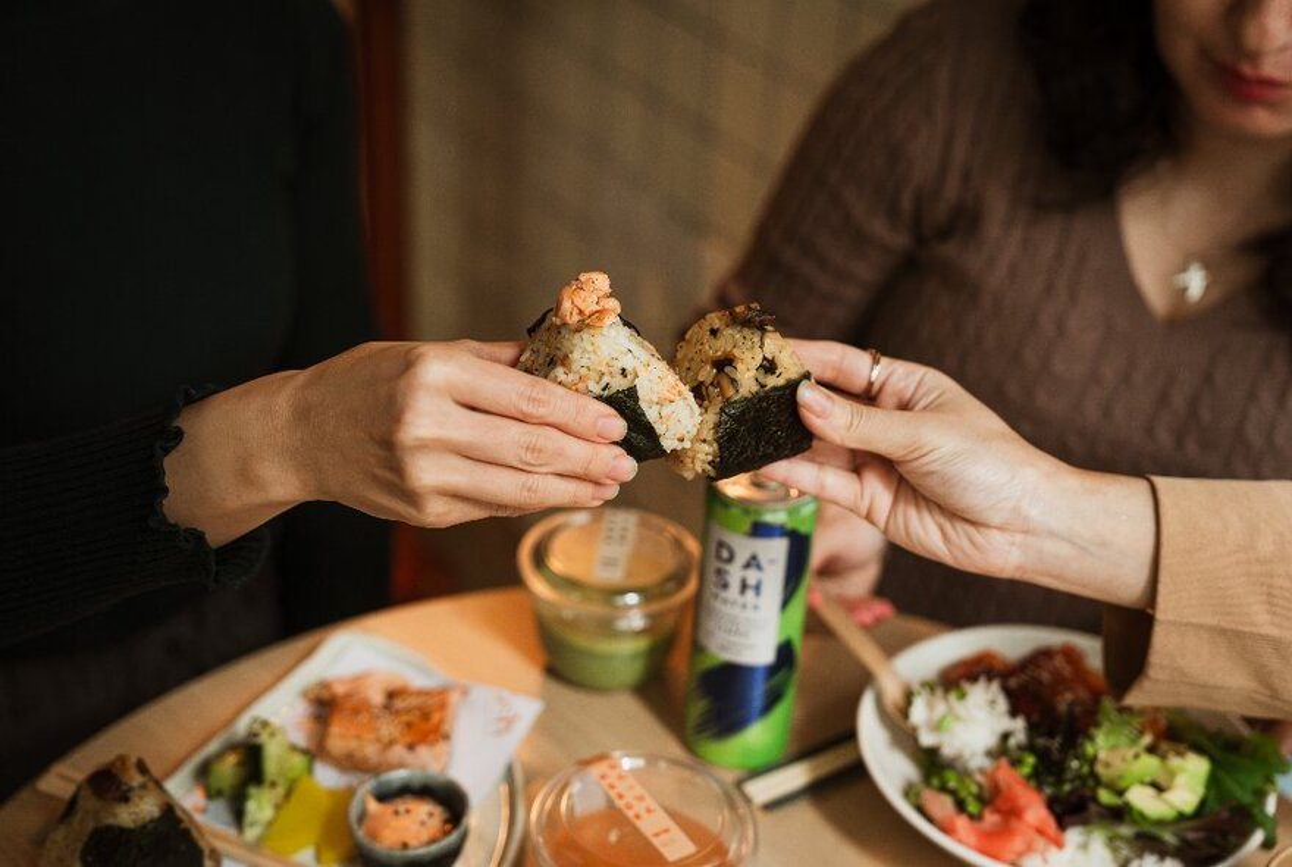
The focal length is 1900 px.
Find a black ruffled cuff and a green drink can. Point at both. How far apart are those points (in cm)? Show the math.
Black ruffled cuff: at (193, 538), depth: about 81.8 cm
Green drink can: at (748, 622), depth: about 91.7 cm
Offset in the image plane: about 24.8 cm
Depth offset = 91.7 - 81.8 = 9.9 cm
Straight-line distance = sqrt(offset in the image plane^2 + depth offset^2) = sqrt(24.8^2 + 9.9^2) = 26.7 cm
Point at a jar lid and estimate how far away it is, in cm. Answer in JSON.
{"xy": [608, 557], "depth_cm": 101.0}
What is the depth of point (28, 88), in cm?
96.5
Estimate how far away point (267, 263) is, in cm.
107.2
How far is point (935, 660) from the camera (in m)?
1.00
